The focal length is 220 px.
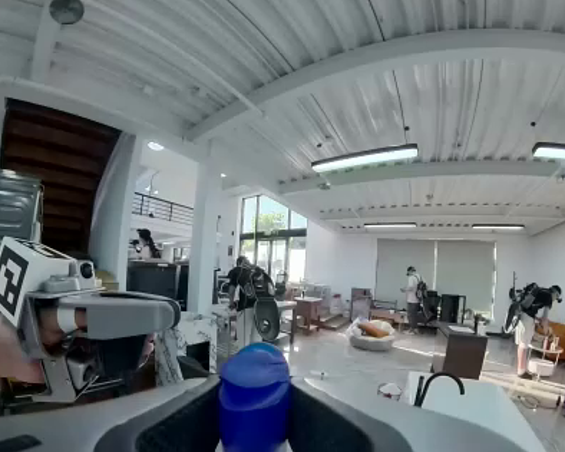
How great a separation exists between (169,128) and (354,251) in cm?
516.4

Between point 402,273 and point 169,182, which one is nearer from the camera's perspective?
point 402,273

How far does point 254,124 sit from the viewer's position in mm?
2467

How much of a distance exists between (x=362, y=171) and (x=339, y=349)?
3027 mm

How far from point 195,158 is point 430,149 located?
9.661 feet

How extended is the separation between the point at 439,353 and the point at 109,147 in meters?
4.843

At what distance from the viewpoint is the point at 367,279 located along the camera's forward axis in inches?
219.37

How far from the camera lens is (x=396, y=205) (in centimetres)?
463.7

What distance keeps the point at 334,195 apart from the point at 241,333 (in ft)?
10.834

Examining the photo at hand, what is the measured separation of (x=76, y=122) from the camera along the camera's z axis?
1685 millimetres

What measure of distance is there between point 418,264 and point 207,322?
219.70 inches

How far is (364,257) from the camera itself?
18.632 ft

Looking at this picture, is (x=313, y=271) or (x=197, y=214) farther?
(x=313, y=271)

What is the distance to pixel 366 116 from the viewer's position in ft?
7.270

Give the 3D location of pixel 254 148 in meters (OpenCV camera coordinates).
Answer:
(-0.367, -1.075, 2.972)

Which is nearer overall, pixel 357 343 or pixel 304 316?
pixel 357 343

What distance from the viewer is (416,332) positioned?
468.1 centimetres

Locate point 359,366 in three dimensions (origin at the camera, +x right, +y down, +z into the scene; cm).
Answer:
(119.6, 200.7, 270.4)

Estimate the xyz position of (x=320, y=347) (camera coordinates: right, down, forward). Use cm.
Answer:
(73.6, 215.6, 348.2)

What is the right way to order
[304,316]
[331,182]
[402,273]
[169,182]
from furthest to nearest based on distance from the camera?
[169,182]
[402,273]
[304,316]
[331,182]

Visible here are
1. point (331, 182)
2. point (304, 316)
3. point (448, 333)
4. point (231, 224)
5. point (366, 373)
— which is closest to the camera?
point (448, 333)

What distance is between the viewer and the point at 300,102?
211.5 cm

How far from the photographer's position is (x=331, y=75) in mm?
1511
